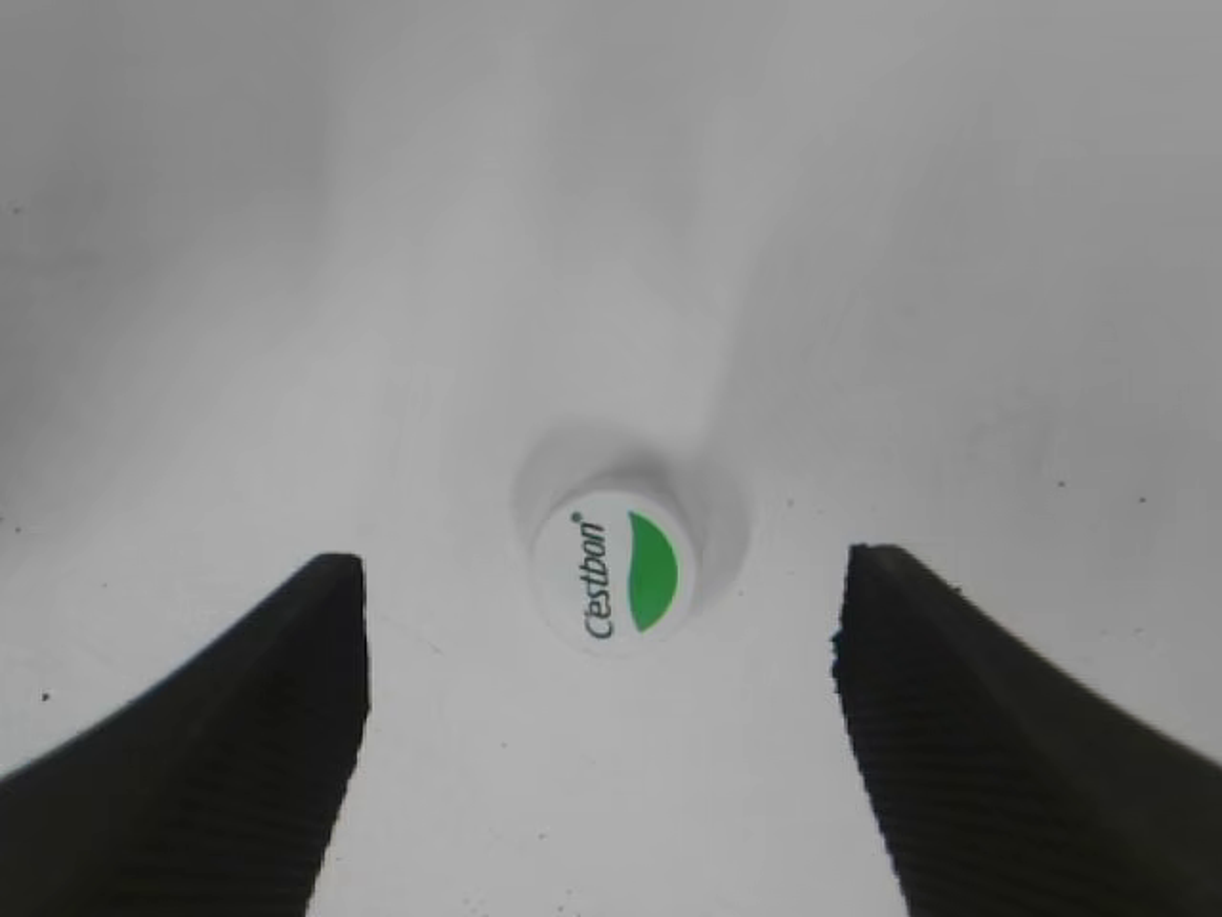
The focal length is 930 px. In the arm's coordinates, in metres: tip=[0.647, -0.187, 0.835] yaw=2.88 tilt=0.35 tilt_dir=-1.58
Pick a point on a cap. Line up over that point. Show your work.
Cap: pixel (617, 566)
Spot straight below the gripper: (623, 550)
Gap right in the image ~ -0.001 m
Gap up in the image ~ -0.002 m
Image right, in the arm's axes = (cos(yaw), sin(yaw)) = (cos(2.88), sin(2.88)) = (-0.966, 0.259)
Image up, in the arm's axes = (-sin(yaw), cos(yaw)) = (-0.259, -0.966)
Move = gap right * image right + gap up * image up = -0.001 * (-0.966, 0.259) + (-0.002) * (-0.259, -0.966) = (0.001, 0.002) m
Goal = tip + move = (0.647, -0.187) + (0.001, 0.002) = (0.648, -0.185) m
Length of the move = sqrt(0.001**2 + 0.002**2) = 0.002 m
Already lined up (within 0.02 m)? 0.002 < 0.02, so yes
